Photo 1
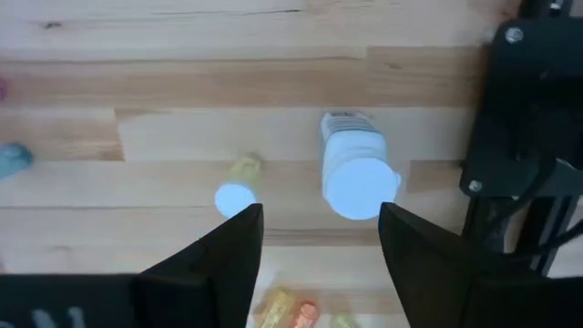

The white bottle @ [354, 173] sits 155 millimeters from the camera.
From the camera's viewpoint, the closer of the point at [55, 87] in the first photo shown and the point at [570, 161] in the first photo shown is the point at [570, 161] in the first photo shown.
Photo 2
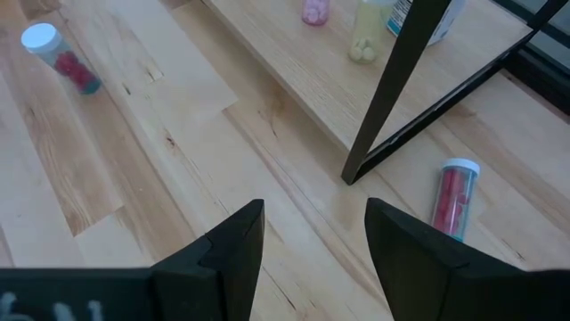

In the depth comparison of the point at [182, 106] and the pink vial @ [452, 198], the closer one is the pink vial @ [452, 198].
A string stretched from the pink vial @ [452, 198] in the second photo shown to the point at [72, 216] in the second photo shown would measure 302 millimeters.
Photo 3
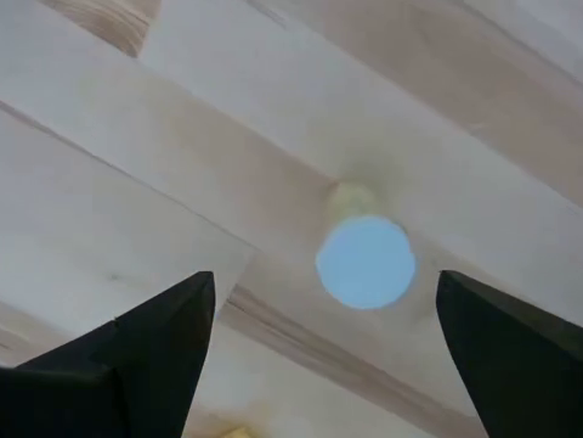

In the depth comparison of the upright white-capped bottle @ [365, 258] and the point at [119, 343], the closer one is the point at [119, 343].
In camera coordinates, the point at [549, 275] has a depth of 170 millimeters.
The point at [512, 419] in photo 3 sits 75 millimeters from the camera.
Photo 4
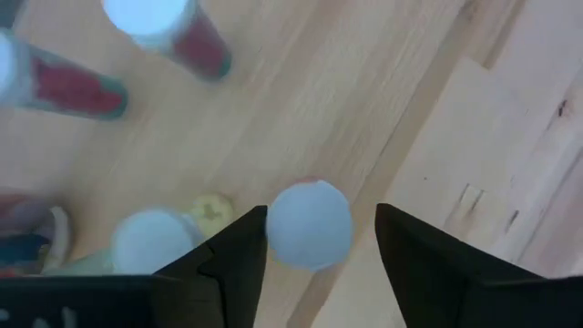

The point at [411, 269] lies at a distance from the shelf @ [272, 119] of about 97 millimeters.
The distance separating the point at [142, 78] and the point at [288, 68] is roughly 75 millimeters.
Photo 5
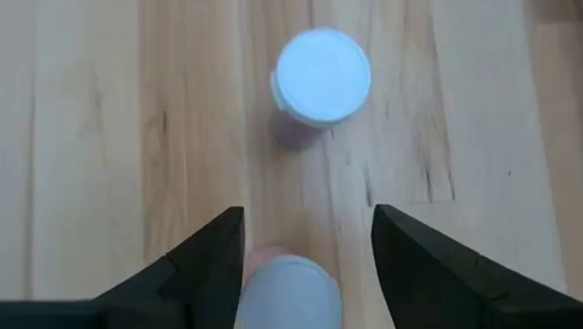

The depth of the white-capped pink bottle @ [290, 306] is 99 millimeters.
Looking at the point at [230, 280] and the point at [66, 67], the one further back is the point at [66, 67].
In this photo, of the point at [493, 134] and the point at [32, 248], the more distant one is the point at [493, 134].
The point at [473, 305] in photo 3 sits 87 millimeters from the camera.
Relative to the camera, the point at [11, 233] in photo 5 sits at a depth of 150 millimeters.
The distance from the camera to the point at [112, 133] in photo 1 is 235 millimeters.
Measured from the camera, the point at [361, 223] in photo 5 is 164 millimeters away.
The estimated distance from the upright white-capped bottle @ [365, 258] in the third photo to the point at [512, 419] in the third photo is 49 millimeters.
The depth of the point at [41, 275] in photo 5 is 149 millimeters.
